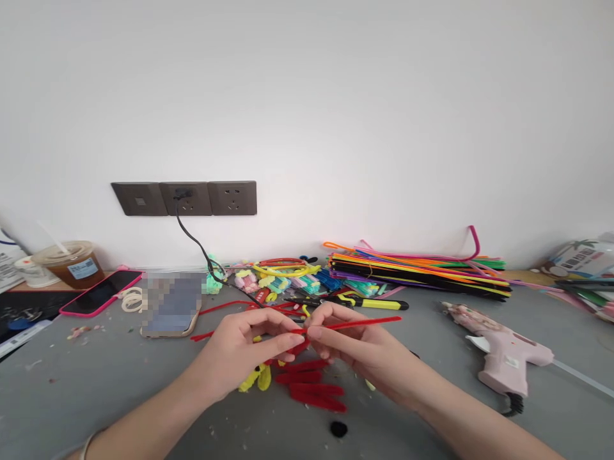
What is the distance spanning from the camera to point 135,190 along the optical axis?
288mm

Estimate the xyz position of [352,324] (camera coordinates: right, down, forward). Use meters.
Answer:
(0.046, 0.134, 0.233)

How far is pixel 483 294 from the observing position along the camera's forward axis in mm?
441

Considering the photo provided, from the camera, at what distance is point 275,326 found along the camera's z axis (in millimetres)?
231

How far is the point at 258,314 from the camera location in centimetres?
21.2

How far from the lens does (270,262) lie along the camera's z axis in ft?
1.434

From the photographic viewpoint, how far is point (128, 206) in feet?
0.967

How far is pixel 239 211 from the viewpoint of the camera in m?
0.353

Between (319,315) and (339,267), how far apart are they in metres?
0.145

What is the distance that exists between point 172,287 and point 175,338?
0.419ft

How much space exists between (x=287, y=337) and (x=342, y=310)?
76 millimetres

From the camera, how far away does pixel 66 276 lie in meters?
0.293

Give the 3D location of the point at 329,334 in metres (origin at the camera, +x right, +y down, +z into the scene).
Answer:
(0.020, 0.139, 0.211)

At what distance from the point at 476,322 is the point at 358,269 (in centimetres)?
17.3

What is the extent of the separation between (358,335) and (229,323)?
14.2 cm

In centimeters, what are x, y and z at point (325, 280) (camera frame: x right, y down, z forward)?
(3.1, 12.7, 39.9)

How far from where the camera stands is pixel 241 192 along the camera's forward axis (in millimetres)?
333
